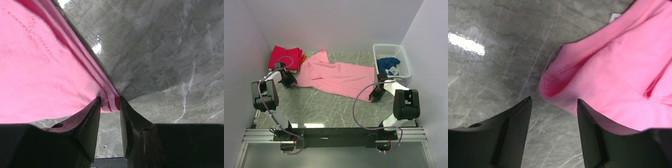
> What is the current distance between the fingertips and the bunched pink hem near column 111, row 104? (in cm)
0.5 cm
